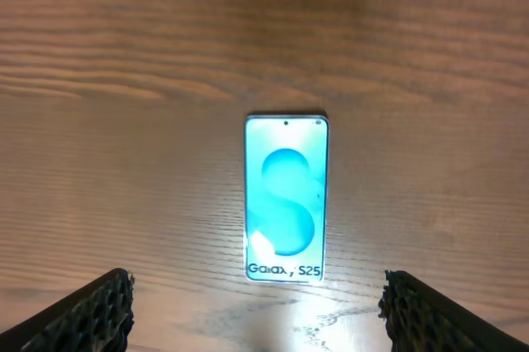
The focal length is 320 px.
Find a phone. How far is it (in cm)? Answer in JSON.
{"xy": [285, 137], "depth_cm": 25.8}
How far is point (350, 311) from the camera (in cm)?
29.2
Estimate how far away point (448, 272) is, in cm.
27.7
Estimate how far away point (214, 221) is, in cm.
28.8
